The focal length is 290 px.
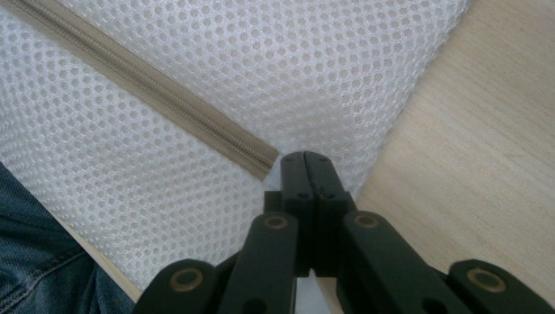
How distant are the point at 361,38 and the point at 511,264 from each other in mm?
97

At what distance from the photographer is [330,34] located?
0.11 metres

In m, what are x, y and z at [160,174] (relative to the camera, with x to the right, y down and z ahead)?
(-0.046, 0.007, 0.111)

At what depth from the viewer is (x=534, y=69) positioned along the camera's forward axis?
0.10m

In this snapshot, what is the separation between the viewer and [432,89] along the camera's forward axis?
10.4 cm

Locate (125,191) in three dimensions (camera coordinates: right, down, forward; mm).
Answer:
(-61, 14, 113)

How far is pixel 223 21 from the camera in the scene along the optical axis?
0.369ft

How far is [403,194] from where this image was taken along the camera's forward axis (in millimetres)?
107

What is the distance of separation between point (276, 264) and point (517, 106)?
10.5 cm

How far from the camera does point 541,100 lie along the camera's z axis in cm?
9.9

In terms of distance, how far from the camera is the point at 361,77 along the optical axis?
10.4 centimetres

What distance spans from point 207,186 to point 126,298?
15.0 centimetres

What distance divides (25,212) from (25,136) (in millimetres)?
163

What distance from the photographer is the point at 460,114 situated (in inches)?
4.08

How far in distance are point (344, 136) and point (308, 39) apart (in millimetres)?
40

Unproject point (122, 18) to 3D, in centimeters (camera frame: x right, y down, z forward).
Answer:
(-6.2, -5.6, 11.4)

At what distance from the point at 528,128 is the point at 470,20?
0.145ft

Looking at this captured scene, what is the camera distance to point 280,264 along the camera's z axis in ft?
0.17
